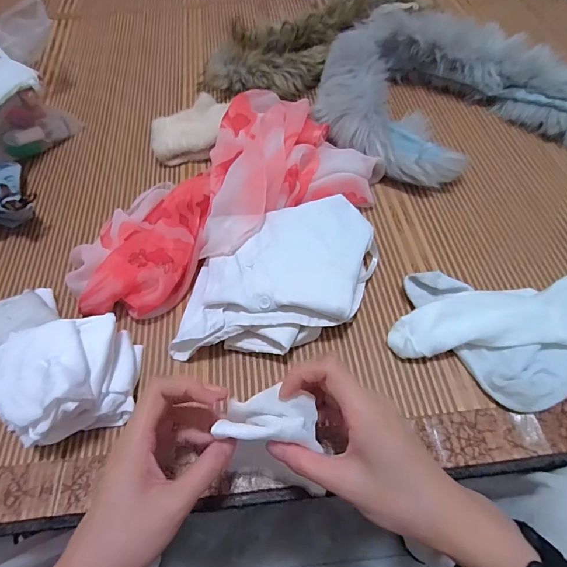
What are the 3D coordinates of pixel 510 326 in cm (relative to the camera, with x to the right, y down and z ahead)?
(21.7, 4.1, 37.1)

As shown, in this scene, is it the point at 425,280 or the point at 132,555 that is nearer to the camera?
the point at 132,555

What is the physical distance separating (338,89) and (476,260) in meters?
0.29

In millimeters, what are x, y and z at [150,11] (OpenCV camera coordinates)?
(-270, -549, 752)

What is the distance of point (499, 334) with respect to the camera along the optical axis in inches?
14.42

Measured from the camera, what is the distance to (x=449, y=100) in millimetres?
597

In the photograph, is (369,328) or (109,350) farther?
(369,328)

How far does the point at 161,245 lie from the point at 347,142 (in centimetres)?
28.1

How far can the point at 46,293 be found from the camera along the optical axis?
0.41 metres

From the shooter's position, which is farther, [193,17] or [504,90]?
[193,17]

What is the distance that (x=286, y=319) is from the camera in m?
0.36

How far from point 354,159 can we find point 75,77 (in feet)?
1.73

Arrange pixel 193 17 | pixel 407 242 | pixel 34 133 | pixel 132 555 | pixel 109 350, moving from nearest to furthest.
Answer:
pixel 132 555 < pixel 109 350 < pixel 407 242 < pixel 34 133 < pixel 193 17

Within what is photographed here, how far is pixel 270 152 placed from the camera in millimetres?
464

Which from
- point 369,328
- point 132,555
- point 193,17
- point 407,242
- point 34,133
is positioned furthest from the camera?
point 193,17

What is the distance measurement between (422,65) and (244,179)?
369mm

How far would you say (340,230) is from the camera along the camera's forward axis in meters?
0.41

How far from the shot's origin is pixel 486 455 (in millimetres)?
332

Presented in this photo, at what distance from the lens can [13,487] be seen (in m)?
0.32

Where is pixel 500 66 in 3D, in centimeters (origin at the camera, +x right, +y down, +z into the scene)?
(31.2, -31.3, 55.5)

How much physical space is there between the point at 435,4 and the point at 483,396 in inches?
28.85

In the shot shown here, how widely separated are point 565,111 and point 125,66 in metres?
0.70

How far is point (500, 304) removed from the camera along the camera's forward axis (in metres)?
0.38
